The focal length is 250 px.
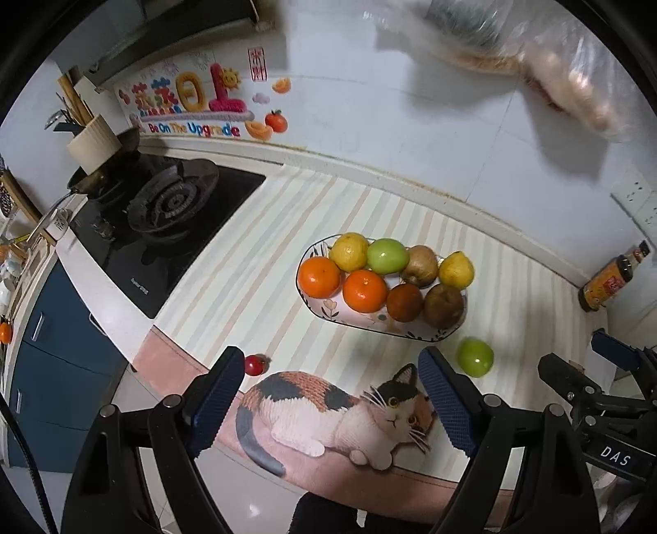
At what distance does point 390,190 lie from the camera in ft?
1.630

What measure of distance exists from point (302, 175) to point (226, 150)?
0.850ft

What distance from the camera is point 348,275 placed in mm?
381

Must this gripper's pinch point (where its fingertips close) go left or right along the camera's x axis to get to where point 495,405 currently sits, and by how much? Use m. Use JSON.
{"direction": "right", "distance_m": 0.058}

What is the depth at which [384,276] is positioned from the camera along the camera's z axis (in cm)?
39.9

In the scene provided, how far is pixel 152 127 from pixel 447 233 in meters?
0.998

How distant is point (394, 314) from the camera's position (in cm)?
33.4

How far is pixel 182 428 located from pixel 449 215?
0.539 m

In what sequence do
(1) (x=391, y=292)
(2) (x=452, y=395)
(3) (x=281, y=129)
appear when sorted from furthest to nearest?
1. (3) (x=281, y=129)
2. (1) (x=391, y=292)
3. (2) (x=452, y=395)

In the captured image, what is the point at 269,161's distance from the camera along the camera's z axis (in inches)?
22.27

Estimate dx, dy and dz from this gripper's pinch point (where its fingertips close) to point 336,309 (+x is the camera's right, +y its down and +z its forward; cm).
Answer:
(1.0, 1.1, 23.9)

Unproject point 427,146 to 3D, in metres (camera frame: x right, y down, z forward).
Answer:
(0.174, -0.238, 0.384)

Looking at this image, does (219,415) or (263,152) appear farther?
(263,152)

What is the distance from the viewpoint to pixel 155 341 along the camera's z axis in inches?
13.68

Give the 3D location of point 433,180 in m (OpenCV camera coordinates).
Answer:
(0.203, -0.194, 0.437)

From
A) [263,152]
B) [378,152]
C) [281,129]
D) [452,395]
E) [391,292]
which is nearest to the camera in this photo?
[452,395]

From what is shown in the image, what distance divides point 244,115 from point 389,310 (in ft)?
1.756

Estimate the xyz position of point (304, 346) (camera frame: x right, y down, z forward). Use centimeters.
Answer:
(-3.7, 9.8, 35.3)

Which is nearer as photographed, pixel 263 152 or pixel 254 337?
pixel 254 337

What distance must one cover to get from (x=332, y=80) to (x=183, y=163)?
415 mm

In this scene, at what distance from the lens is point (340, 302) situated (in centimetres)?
37.8

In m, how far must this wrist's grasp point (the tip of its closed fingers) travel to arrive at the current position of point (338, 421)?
0.231

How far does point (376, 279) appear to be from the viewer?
0.344 meters

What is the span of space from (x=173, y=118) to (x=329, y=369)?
0.821 metres

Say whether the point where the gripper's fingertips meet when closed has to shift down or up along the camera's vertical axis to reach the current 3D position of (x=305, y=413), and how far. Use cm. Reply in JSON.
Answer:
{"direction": "down", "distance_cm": 14.7}

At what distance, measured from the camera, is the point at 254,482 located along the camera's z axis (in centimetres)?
78.8

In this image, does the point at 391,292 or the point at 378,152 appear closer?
the point at 391,292
